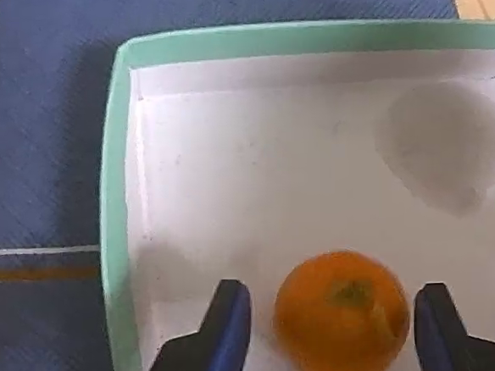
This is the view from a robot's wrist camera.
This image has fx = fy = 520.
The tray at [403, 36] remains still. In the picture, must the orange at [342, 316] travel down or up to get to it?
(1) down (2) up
2

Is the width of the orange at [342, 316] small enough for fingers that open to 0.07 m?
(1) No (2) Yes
2

